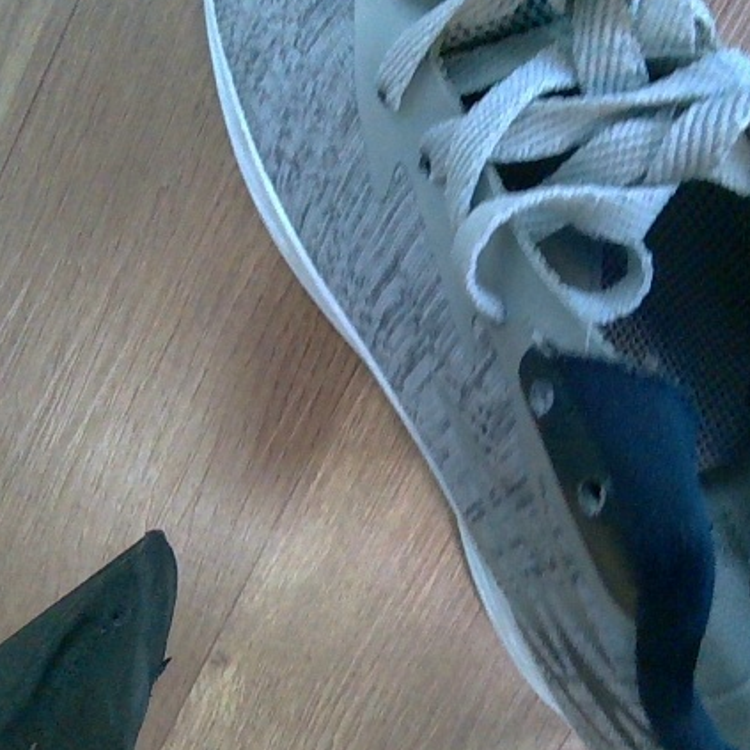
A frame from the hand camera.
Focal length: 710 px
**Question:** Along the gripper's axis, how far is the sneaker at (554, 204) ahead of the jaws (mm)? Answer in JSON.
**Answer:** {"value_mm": 12}

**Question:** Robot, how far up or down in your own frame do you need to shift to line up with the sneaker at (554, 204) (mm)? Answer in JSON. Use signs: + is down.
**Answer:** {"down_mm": -47}

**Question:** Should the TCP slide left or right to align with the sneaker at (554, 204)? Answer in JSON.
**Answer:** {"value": "right"}

